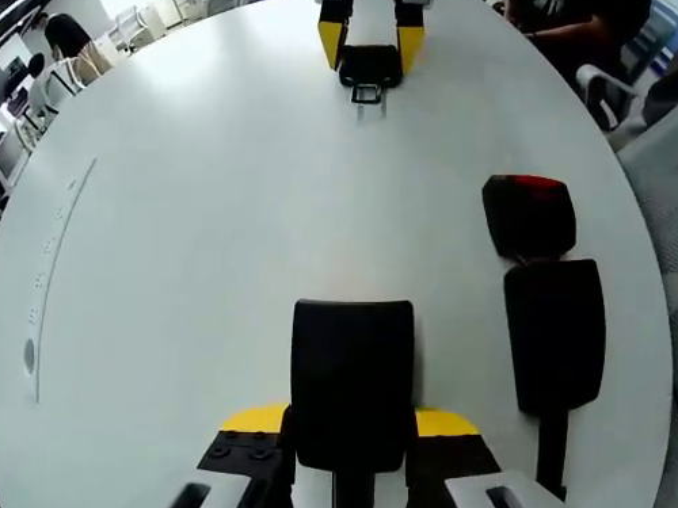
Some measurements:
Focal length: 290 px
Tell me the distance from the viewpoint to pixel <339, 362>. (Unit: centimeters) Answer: 10.0
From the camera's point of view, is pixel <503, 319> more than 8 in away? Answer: no
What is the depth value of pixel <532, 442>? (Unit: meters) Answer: 0.099
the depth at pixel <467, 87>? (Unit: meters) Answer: 0.202
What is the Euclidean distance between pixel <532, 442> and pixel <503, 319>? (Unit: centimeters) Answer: 7.1
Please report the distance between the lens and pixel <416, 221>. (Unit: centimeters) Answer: 15.6
